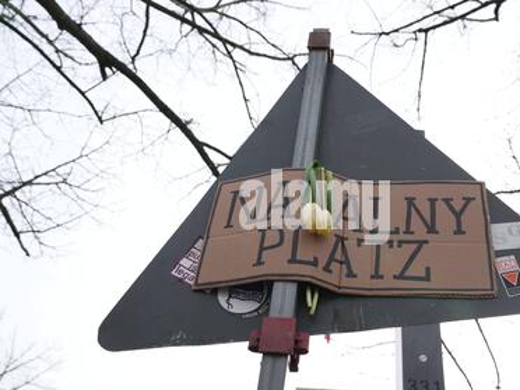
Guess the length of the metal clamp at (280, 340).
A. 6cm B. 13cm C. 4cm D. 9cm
D
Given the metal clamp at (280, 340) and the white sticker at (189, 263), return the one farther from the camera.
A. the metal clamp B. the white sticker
B
